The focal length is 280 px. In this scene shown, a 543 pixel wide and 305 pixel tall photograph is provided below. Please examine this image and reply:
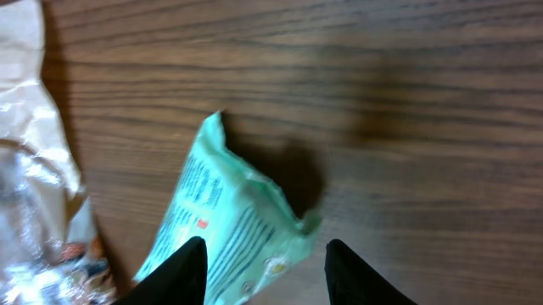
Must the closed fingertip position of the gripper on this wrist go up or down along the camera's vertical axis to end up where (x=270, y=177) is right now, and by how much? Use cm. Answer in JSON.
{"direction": "up", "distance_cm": 2.1}

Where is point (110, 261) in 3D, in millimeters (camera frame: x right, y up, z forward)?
(-116, -81, 201)

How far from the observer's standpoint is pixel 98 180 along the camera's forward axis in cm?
18.0

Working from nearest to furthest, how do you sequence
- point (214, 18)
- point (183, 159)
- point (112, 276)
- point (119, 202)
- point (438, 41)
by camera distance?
1. point (438, 41)
2. point (214, 18)
3. point (183, 159)
4. point (119, 202)
5. point (112, 276)

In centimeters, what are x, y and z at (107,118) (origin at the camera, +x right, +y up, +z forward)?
(-9.6, 2.0, 16.3)

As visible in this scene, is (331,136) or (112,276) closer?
(331,136)

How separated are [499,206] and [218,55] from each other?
14.5 centimetres

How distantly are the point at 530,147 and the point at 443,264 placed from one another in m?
0.07

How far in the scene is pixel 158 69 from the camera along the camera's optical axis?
144 millimetres

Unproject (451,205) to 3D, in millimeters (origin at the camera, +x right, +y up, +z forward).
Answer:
(83, -25, 124)

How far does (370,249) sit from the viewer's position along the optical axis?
142 mm

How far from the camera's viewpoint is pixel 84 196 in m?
0.19

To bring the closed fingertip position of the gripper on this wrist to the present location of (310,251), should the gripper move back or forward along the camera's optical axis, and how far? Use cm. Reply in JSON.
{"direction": "forward", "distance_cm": 2.4}

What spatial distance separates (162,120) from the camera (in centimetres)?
15.3

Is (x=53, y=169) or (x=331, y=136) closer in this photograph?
(x=331, y=136)

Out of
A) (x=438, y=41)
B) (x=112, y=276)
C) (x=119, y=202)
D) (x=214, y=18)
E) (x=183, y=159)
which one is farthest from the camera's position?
(x=112, y=276)

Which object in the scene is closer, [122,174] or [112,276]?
[122,174]

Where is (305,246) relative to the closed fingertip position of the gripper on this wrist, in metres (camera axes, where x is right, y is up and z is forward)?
(0.016, -0.006, 0.022)

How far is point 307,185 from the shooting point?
141 mm

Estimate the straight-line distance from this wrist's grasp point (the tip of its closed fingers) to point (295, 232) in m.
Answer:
0.02

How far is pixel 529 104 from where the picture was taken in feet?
0.35

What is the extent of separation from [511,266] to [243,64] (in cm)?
15.5

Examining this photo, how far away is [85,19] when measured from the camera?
14.8cm

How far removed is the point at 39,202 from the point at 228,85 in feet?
0.48

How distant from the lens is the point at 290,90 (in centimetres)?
12.9

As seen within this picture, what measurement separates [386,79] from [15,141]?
20.3cm

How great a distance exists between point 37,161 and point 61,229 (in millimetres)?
46
